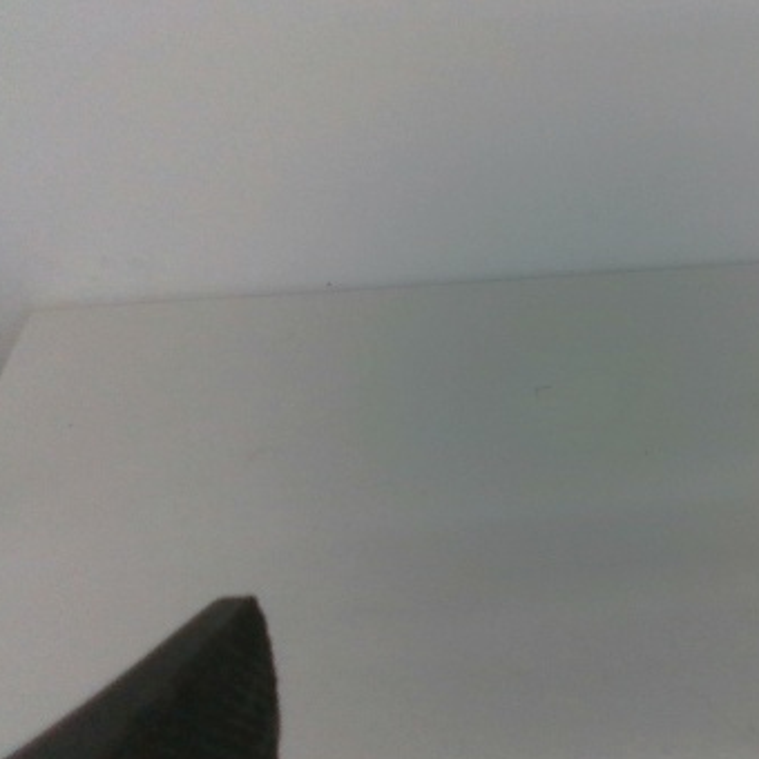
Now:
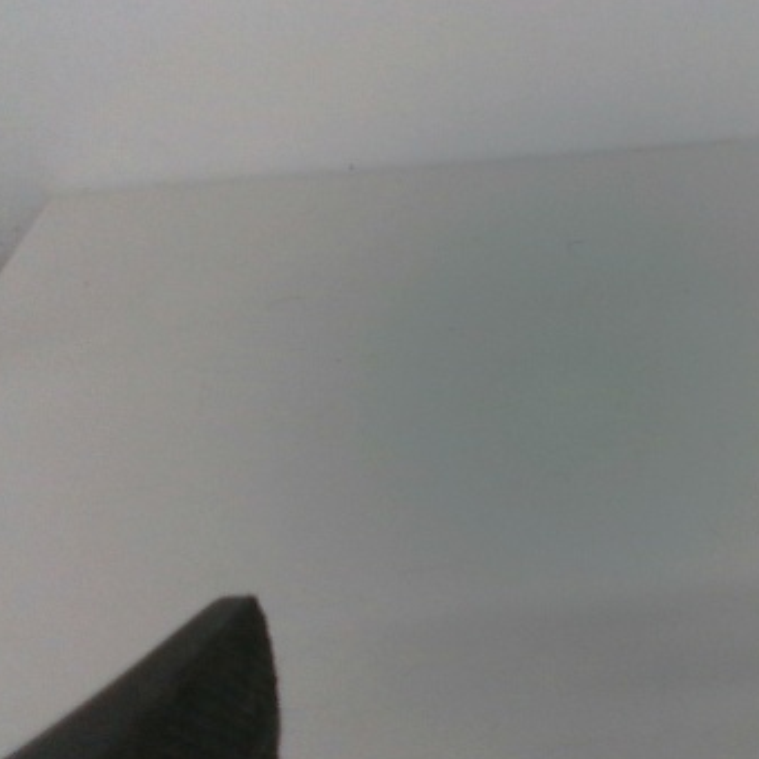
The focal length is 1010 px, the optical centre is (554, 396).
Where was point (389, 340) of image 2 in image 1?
[364, 505]
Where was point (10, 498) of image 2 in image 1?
[3, 690]
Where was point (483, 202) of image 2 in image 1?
[456, 331]
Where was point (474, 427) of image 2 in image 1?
[443, 618]
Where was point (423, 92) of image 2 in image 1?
[401, 222]
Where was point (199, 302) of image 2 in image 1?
[181, 450]
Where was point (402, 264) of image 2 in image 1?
[378, 409]
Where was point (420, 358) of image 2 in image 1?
[394, 530]
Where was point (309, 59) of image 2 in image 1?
[291, 190]
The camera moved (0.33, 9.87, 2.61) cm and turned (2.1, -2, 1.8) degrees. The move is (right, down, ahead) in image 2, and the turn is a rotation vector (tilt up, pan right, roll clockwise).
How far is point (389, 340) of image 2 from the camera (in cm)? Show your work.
Same point in image 1: (364, 505)
Lens distortion: small
With the camera's turn undone = (364, 505) rotated by (-2.1, 2, -1.8) degrees = (404, 547)
Parallax in y = 547 - 340 = 207 px
Pixels from centre = 547 - 396 = 151 px
Depth = (focal length × move down - pixels from centre × move ahead) / parallax = (1010 × 9.87 - 151 × 2.61) / 207 = (9968.7 - 394.11) / 207 = 9574.59 / 207 = 46.3 cm
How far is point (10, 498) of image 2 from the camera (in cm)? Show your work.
Same point in image 1: (3, 690)
Lens distortion: small
With the camera's turn undone = (3, 690) rotated by (-2.1, 2, -1.8) degrees = (52, 741)
Parallax in y = 741 - 498 = 243 px
Pixels from centre = 741 - 396 = 345 px
Depth = (focal length × move down - pixels from centre × move ahead) / parallax = (1010 × 9.87 - 345 × 2.61) / 243 = (9968.7 - 900.45) / 243 = 9068.25 / 243 = 37.3 cm
